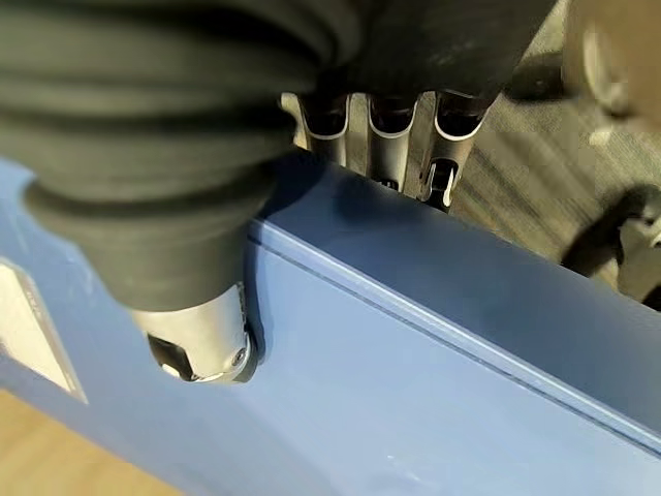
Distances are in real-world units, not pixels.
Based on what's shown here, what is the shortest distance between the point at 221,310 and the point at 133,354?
73 millimetres

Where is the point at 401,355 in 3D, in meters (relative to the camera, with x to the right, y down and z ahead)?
(0.022, 0.023, 0.082)

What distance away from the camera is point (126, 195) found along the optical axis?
0.173 feet

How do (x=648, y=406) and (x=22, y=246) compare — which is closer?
(x=648, y=406)

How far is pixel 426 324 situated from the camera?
0.077 m

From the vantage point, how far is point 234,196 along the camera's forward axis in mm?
61

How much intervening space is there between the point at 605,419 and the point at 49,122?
0.398 ft

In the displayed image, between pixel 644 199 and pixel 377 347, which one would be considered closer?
pixel 377 347

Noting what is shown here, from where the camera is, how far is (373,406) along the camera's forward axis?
0.100 metres

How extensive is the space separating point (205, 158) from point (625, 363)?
0.357ft

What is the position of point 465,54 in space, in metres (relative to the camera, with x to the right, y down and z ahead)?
(0.033, -0.045, 0.071)

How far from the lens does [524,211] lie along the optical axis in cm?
61.8

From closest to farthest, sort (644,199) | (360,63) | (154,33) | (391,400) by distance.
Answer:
(154,33) < (360,63) < (391,400) < (644,199)

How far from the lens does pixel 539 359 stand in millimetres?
76

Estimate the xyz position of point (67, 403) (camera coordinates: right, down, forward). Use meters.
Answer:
(-0.150, 0.086, 0.199)

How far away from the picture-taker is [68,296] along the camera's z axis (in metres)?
0.116

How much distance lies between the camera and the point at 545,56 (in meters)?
0.489

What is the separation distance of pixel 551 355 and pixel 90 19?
0.106 m

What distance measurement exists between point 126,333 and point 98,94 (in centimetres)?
9.2

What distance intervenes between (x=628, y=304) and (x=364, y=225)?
0.086 m

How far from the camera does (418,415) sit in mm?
95

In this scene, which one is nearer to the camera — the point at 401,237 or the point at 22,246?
the point at 401,237

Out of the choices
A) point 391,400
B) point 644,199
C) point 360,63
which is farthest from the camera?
point 644,199
